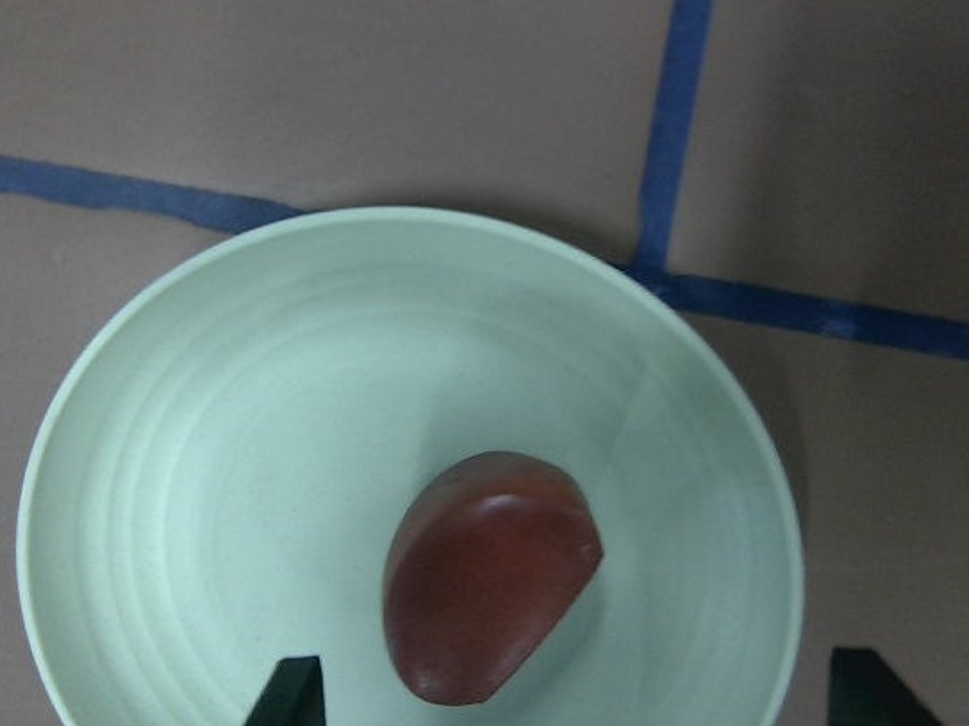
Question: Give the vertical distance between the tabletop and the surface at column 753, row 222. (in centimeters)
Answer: about 0.0 centimetres

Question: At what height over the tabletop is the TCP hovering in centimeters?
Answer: about 6.5 centimetres

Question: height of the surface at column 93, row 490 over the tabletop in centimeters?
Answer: about 1.9 centimetres

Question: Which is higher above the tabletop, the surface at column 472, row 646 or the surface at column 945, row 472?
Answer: the surface at column 472, row 646

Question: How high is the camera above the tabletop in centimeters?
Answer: about 21.0 centimetres

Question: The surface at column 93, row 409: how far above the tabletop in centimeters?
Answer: about 2.3 centimetres

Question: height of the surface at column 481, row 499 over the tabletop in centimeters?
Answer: about 3.0 centimetres

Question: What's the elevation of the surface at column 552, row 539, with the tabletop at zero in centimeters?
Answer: about 3.9 centimetres

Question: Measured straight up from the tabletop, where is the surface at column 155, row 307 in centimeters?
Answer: about 2.6 centimetres

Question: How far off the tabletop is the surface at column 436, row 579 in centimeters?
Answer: about 3.6 centimetres

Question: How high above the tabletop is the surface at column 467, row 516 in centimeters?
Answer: about 3.3 centimetres

